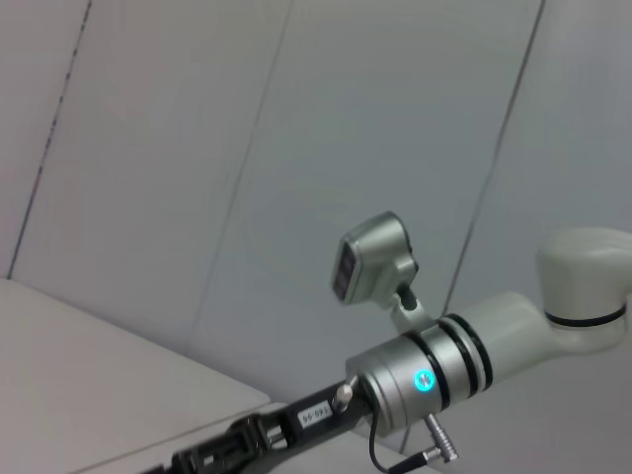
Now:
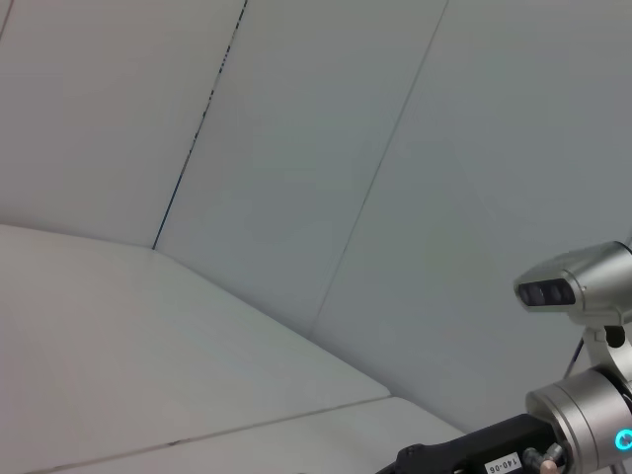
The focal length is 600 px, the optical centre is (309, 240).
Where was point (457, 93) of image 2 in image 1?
[312, 98]
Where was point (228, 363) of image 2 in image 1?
[94, 393]
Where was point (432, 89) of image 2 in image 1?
[287, 94]
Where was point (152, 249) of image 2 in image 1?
[7, 279]
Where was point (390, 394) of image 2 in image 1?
[270, 401]
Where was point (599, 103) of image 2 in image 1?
[440, 103]
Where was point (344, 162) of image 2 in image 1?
[207, 171]
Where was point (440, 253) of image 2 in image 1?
[309, 255]
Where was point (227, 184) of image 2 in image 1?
[86, 200]
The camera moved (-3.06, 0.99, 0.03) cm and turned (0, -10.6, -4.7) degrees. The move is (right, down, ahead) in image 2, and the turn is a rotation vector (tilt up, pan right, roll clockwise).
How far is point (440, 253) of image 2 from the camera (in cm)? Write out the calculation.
In image 1: (309, 255)
Lens distortion: small
With the camera's turn undone = (309, 255) rotated by (0, 10.6, 4.7) degrees = (420, 260)
Shift in x = 420 - 440 = -20 px
Pixels from centre = 420 - 309 = 111 px
Depth = (focal length × move right - pixels from centre × move ahead) / shift = (600 × (-3.06) - 111 × 0.03) / (-20) = (-1836 - 3.33) / (-20) = -1839.33 / (-20) = 92.0 cm
